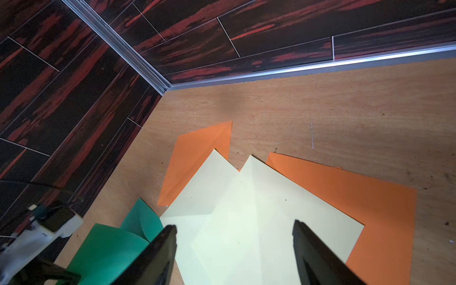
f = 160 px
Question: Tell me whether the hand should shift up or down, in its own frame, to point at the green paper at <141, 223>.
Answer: down

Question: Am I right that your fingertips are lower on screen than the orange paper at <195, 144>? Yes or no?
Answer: yes

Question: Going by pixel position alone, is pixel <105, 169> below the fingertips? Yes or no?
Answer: no

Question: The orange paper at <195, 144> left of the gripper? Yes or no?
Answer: yes

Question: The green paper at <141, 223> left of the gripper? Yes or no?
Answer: yes

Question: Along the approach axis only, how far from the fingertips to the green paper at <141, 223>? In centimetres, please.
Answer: 19.6 cm

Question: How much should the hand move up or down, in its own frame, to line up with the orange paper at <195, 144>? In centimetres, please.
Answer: 11.0 cm down

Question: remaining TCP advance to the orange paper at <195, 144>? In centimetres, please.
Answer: 31.2 cm

